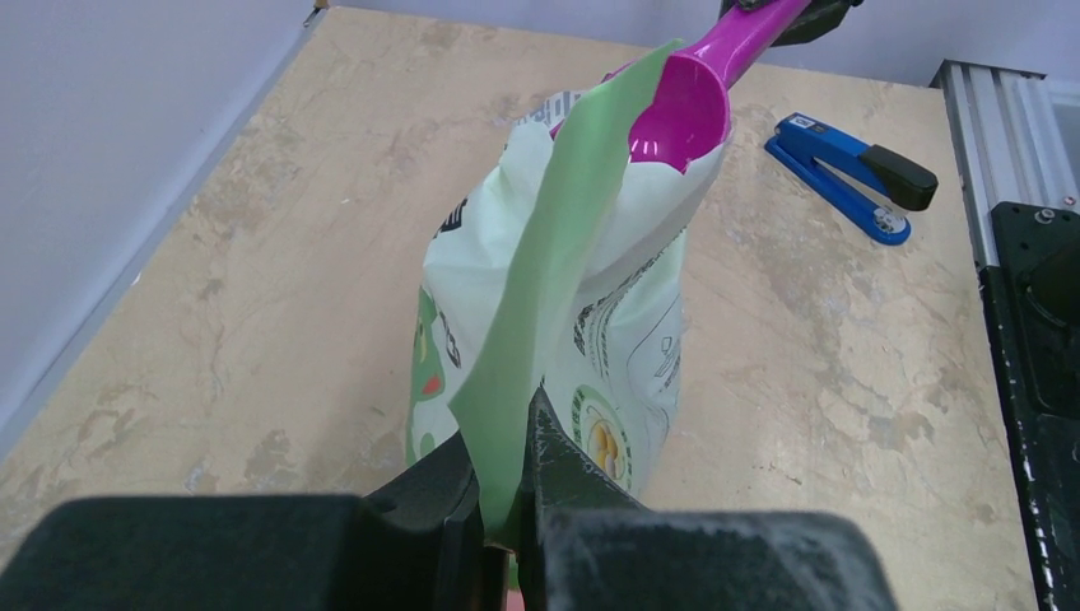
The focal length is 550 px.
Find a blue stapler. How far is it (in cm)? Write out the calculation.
Location: (811, 147)
Edge pixels: (776, 127), (911, 211)
Size in the image = √((911 - 776)² + (211 - 127)²) = 159 px
Physical size ≈ 14.1 cm
Depth = focal length × physical size / size in the image = 550 × 14.1 / 159 = 48.8 cm
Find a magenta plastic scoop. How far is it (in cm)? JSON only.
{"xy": [684, 126], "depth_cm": 23.8}
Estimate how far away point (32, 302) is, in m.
0.420
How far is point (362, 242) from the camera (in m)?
0.482
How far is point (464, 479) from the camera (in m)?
0.085
